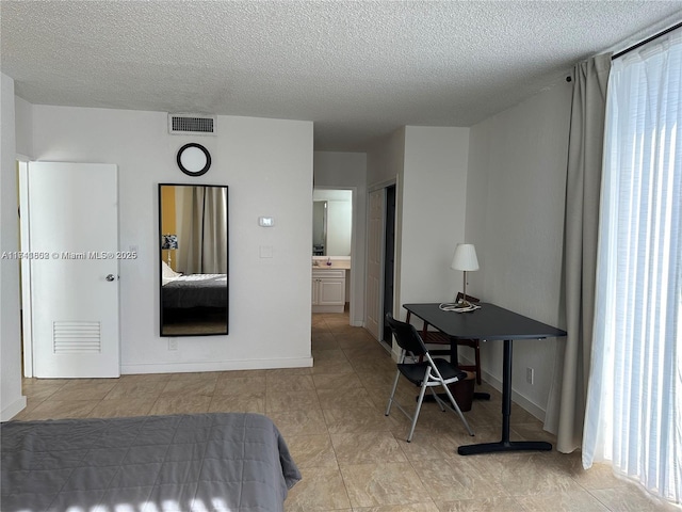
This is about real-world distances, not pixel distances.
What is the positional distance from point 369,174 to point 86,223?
357cm

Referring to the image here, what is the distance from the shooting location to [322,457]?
281 cm

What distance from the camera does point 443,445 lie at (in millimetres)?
2984

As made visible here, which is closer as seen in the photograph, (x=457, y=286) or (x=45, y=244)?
(x=45, y=244)

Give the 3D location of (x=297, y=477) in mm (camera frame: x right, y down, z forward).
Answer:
(-212, 1088, 2137)

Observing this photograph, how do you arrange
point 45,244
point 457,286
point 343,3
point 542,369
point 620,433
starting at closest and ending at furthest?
point 343,3
point 620,433
point 542,369
point 45,244
point 457,286

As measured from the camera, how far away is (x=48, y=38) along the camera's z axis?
2.58m

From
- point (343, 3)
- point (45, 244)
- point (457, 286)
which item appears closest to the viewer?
point (343, 3)

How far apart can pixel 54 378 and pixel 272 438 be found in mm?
3267

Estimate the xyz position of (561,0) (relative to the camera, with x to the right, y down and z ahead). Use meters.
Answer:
(1.04, -1.21, 2.06)

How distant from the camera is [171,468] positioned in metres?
1.57

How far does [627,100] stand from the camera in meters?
2.49

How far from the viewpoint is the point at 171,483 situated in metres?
1.48

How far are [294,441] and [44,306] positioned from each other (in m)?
2.79

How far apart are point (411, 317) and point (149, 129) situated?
10.6ft

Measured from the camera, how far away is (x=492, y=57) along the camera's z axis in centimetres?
274

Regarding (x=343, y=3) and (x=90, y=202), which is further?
(x=90, y=202)

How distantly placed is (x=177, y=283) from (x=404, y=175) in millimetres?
2568

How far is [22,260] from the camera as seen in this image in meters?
4.04

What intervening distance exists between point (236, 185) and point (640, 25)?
3.40 meters

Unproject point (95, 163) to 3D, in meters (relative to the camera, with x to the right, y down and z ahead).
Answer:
(-2.31, -0.87, 4.08)

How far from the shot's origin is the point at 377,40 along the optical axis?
2502 mm

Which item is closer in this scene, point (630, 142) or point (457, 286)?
point (630, 142)
